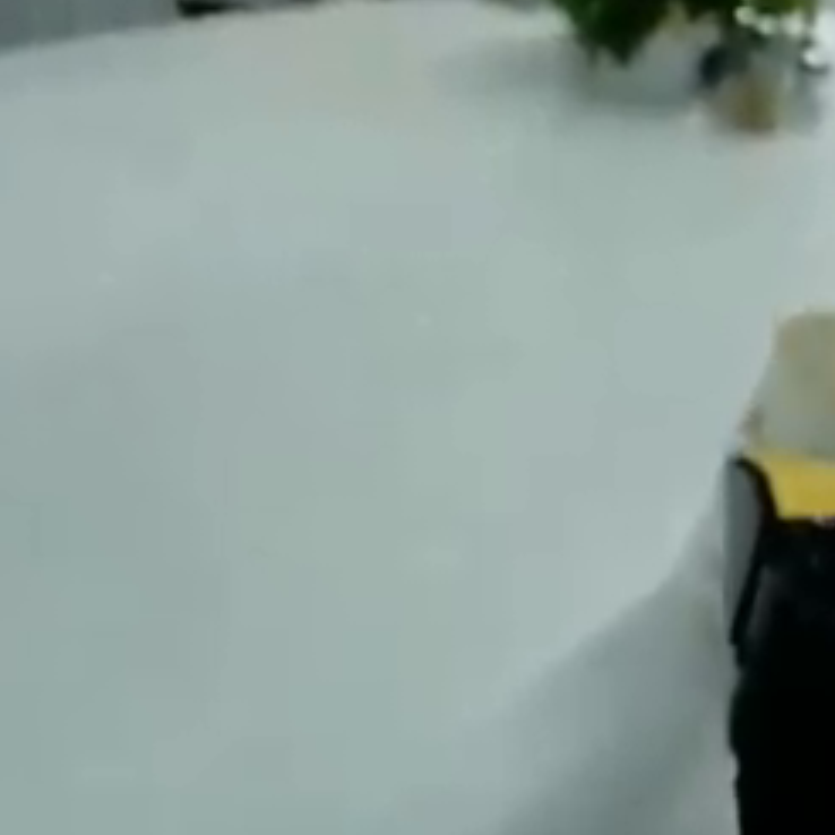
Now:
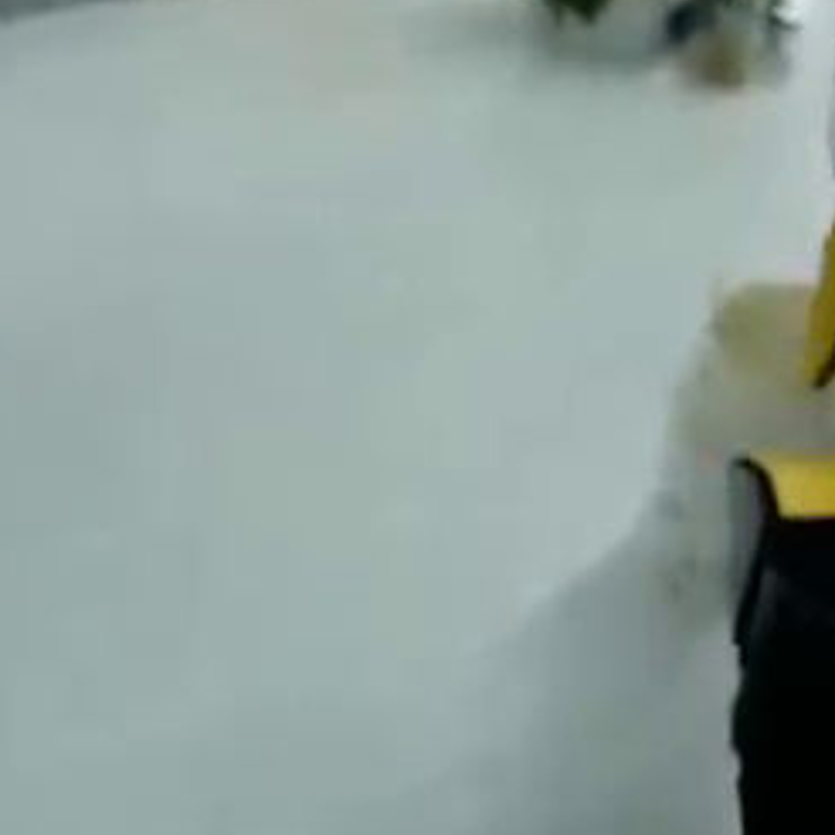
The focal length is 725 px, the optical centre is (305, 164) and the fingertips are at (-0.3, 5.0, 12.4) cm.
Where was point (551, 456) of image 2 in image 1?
[593, 504]
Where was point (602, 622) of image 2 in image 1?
[639, 664]
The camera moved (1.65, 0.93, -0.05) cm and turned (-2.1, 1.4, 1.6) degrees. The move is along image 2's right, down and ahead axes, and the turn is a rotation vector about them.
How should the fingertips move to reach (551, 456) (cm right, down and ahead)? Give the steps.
In image 1: (593, 504)
Lens distortion: too large to triangulate
Depth ≈ 29.3 cm
Right of the camera ≈ 11.0 cm
Down from the camera ≈ 13.1 cm
From the fingertips = (right, down, depth) − fingertips = (11.0, 13.1, 29.3) − (-0.3, 5.0, 12.4) = (11.3, 8.1, 16.9) cm
Between the fingers? no
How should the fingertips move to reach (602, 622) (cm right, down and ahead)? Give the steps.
In image 1: (639, 664)
Lens distortion: too large to triangulate
Depth ≈ 21.4 cm
Right of the camera ≈ 11.1 cm
Down from the camera ≈ 17.1 cm
From the fingertips = (right, down, depth) − fingertips = (11.1, 17.1, 21.4) − (-0.3, 5.0, 12.4) = (11.4, 12.1, 9.0) cm
Between the fingers? no
